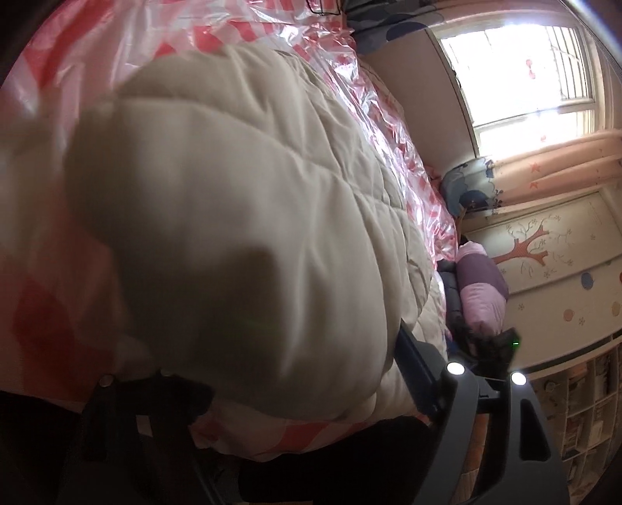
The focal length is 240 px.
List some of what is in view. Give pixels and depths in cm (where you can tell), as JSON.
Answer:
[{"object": "red-and-white checked plastic sheet", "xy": [369, 97], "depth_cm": 67.9}, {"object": "window", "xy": [525, 66]}, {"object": "cream quilted padded coat", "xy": [241, 233], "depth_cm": 6.3}]

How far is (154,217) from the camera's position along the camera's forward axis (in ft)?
0.159

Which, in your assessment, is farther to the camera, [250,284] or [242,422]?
[242,422]

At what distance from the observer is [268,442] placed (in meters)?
0.129

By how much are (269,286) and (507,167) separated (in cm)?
175.5

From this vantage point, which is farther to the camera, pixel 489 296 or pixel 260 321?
pixel 489 296

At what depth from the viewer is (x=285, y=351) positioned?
7.3cm

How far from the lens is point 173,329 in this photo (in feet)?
0.199

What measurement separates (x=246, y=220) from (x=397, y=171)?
0.740m

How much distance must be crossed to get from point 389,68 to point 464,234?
1546mm

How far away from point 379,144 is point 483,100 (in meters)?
1.198

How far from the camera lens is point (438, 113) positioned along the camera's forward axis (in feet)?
3.388

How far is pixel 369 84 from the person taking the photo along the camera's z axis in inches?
28.13

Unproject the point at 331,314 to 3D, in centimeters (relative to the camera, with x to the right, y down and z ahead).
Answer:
(0.7, 1.9, 8.4)

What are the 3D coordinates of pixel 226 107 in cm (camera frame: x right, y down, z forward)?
(-2.8, -5.1, 6.3)

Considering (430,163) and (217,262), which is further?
(430,163)

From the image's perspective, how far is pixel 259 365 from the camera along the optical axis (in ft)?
0.237

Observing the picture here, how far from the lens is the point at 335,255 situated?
0.291 ft
